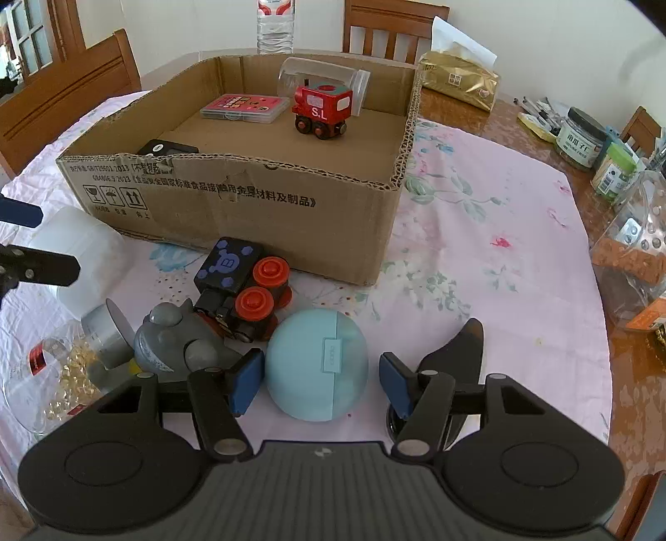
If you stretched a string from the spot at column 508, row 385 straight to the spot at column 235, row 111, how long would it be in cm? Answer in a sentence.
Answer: In the real scene, the spot at column 508, row 385 and the spot at column 235, row 111 are separated by 32.9 centimeters, point to point.
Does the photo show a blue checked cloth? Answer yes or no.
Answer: no
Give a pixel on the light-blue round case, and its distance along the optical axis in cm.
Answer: column 316, row 364, 12.7 centimeters
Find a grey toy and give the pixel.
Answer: column 179, row 341
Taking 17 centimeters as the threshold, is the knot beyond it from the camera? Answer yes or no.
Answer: The camera can't see the knot from here.
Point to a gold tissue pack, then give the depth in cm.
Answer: column 458, row 79, 36.4 centimeters
